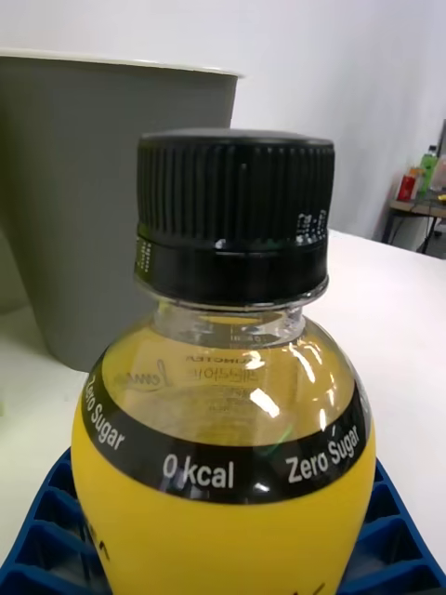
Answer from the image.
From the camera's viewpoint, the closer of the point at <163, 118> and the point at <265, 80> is the point at <163, 118>.
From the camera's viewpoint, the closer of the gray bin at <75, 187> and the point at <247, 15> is the gray bin at <75, 187>.
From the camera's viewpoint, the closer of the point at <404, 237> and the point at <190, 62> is the point at <190, 62>.
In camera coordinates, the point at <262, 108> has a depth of 0.576 m.
